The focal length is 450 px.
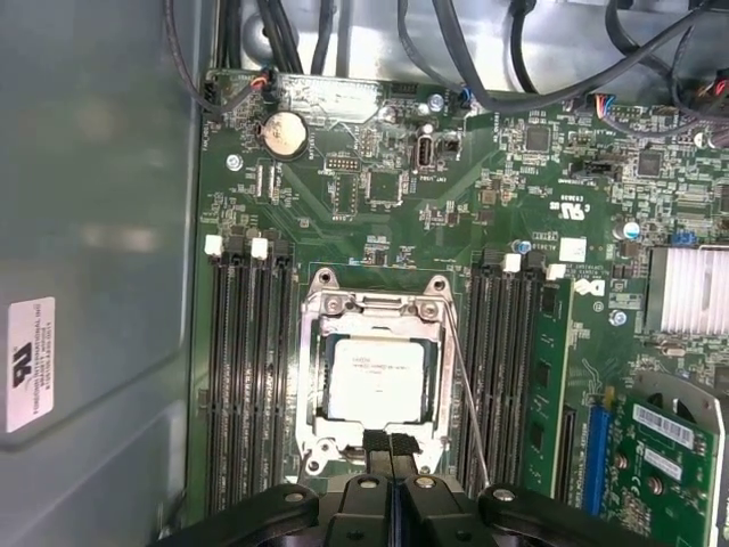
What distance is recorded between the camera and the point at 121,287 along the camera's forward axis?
15.4cm

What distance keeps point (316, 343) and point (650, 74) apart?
225 millimetres

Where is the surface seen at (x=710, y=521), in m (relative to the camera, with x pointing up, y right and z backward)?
(-0.088, 0.125, -0.162)

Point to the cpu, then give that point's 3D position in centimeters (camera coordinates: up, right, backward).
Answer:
(376, 381), at (-4.9, 0.6, -21.8)

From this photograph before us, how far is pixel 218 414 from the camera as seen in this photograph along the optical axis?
219mm

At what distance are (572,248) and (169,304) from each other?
0.642ft

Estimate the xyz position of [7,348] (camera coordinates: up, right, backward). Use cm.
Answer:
(-1.6, -8.1, -10.1)

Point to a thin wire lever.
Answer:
(471, 402)

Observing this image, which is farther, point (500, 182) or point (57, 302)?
point (500, 182)

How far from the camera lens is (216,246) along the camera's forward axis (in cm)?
20.1

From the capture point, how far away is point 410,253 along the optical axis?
22.4 centimetres

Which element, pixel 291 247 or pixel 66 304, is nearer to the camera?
pixel 66 304

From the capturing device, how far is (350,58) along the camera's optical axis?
232 mm

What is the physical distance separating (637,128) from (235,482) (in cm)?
27.0

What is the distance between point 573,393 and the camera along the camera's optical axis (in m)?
0.232

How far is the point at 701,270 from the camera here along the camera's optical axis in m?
0.217

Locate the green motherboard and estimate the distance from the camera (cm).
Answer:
(387, 217), 22.2 cm

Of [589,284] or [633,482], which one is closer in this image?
[633,482]

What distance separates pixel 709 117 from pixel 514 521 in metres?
0.225

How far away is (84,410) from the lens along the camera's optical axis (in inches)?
5.33
